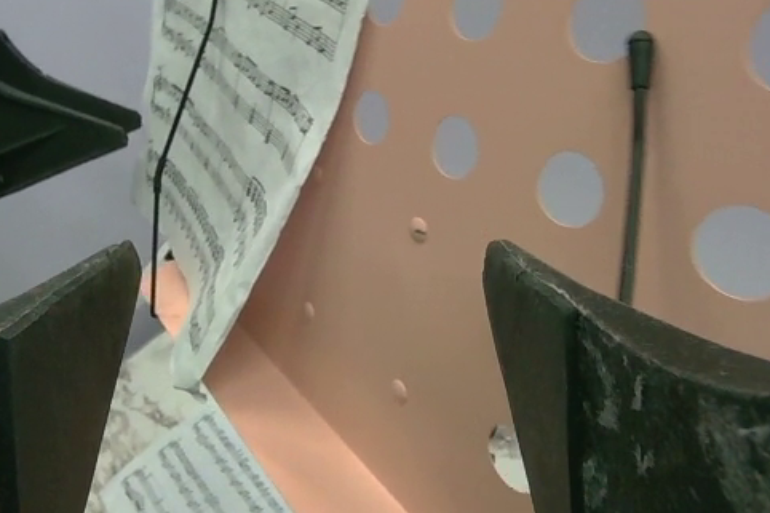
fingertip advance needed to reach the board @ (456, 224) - 1.4 in
